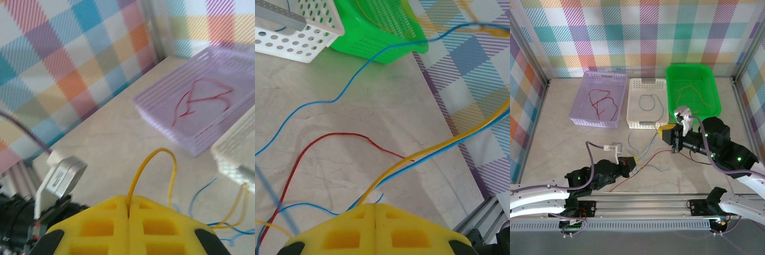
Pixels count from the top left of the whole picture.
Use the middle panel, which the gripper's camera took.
Estimate the camera's range to pixel column 410, row 32. Give it in millimetres. ~543mm.
Estimate the camera's range to pixel column 389, row 22. Give it in millimetres. ~571mm.
Estimate the camera's range to pixel column 387, row 69. Give it in millimetres. ~547mm.
Estimate the camera's range to pixel column 491, row 18. Give it in millimetres. ~657mm.
